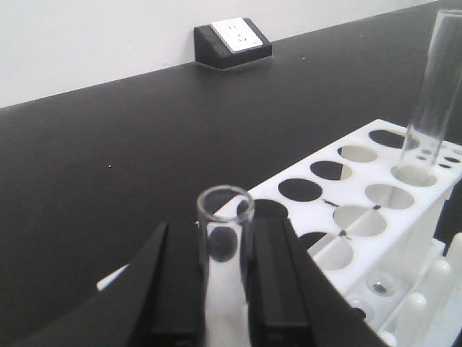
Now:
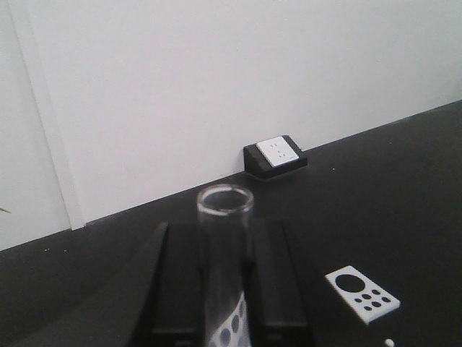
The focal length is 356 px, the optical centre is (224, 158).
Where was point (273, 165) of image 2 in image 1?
[233, 50]
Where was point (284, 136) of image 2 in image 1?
[244, 19]
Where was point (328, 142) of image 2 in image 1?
[292, 35]
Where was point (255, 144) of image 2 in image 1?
[209, 25]
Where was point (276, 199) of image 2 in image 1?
[239, 87]
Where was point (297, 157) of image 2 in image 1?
[260, 43]
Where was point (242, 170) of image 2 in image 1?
[193, 59]
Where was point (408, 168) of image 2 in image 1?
[388, 57]
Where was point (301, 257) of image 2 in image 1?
on the gripper
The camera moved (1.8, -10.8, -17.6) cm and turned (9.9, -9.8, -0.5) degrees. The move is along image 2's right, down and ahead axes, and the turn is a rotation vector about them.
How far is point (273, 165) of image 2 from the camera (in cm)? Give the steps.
In image 1: (233, 50)
Lens distortion: small
Corrected for the turn = (233, 50) rotated by (-9.9, 9.8, 0.5) degrees = (294, 114)
Shift in y = 114 - 165 = -51 px
Pixels from centre = 114 - 158 = -44 px
Depth = (focal length * move down - pixels from centre * move ahead) / shift = (356 * (-10.8) - (-44) * (-17.6)) / (-51) = (-3844.8 - 774.4) / (-51) = -4619.2 / (-51) = 90.6 cm
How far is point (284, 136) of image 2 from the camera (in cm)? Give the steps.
In image 1: (244, 19)
Lens distortion: small
Corrected for the turn = (244, 19) rotated by (-9.9, 9.8, 0.5) degrees = (305, 84)
Shift in y = 84 - 136 = -52 px
Pixels from centre = 84 - 158 = -74 px
Depth = (focal length * move down - pixels from centre * move ahead) / shift = (356 * (-10.8) - (-74) * (-17.6)) / (-52) = (-3844.8 - 1302.4) / (-52) = -5147.2 / (-52) = 99.0 cm
